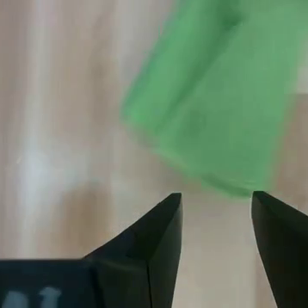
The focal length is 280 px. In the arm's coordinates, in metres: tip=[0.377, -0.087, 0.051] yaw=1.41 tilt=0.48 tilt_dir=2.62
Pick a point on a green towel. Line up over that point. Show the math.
Green towel: pixel (212, 93)
Spot straight below the gripper: (190, 197)
Gap right in the picture ~ 0.013 m
Gap up in the picture ~ 0.062 m
Picture right, in the arm's axes = (cos(yaw), sin(yaw)) = (cos(1.41), sin(1.41)) = (0.160, 0.987)
Picture up, in the arm's axes = (-sin(yaw), cos(yaw)) = (-0.987, 0.160)
Move = gap right * picture right + gap up * picture up = 0.013 * (0.160, 0.987) + 0.062 * (-0.987, 0.160) = (-0.059, 0.023) m
Target = tip + move = (0.377, -0.087) + (-0.059, 0.023) = (0.318, -0.064) m
Length of the move = sqrt((-0.059)**2 + 0.023**2) = 0.063 m
Lined up already (within 0.02 m)? 0.063 >= 0.02, so no
